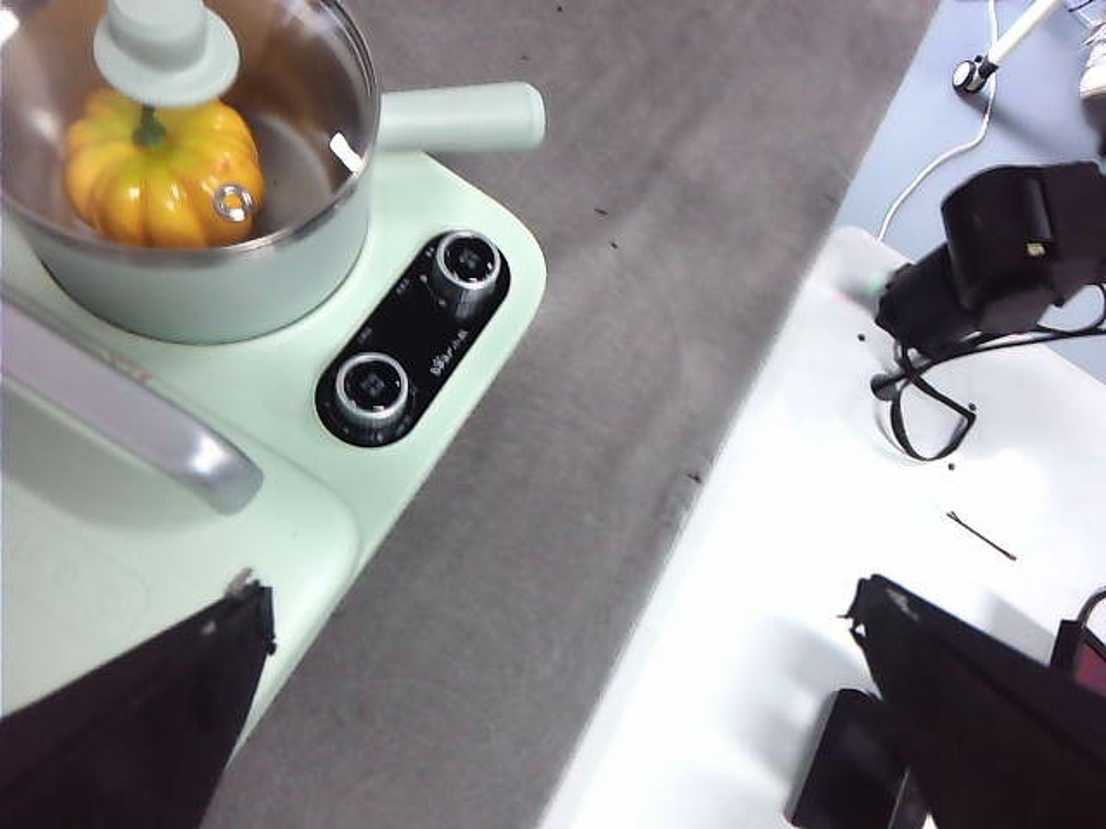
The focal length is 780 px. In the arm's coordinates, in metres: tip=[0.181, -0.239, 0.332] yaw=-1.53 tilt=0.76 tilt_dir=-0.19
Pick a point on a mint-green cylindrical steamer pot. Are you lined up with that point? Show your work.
Mint-green cylindrical steamer pot: at (190, 258)
Where the gripper would land if lowered straight down: (442, 689)
Offset right in the picture: about -0.109 m
Offset up in the picture: about 0.145 m
Picture right, in the arm's axes = (cos(yaw), sin(yaw)) = (cos(-1.53), sin(-1.53)) = (0.041, -0.999)
Picture up, in the arm's axes = (-sin(yaw), cos(yaw)) = (0.999, 0.041)
Move = offset right * picture right + offset up * picture up = -0.109 * (0.041, -0.999) + 0.145 * (0.999, 0.041) = (0.140, 0.115) m
Goal = tip + move = (0.181, -0.239) + (0.140, 0.115) = (0.321, -0.124) m
Distance to move = sqrt(0.140^2 + 0.115^2) = 0.181 m
Lined up (within 0.02 m)? 0.181 >= 0.02, so no
